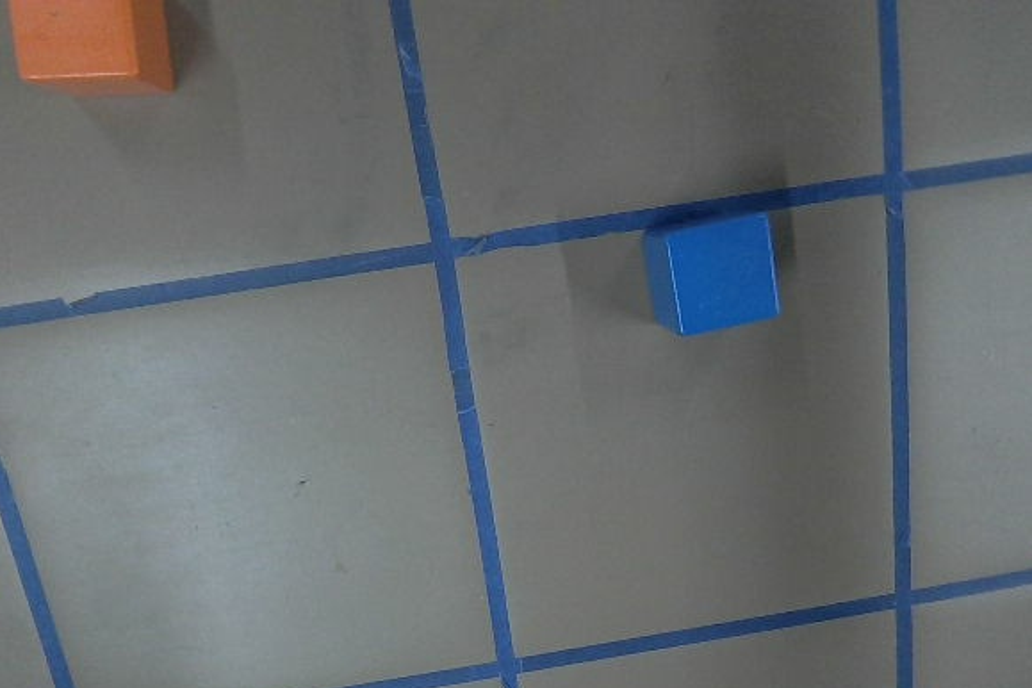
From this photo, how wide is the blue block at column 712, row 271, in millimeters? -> 61 millimeters
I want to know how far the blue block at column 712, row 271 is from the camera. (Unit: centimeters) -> 38.2 centimeters
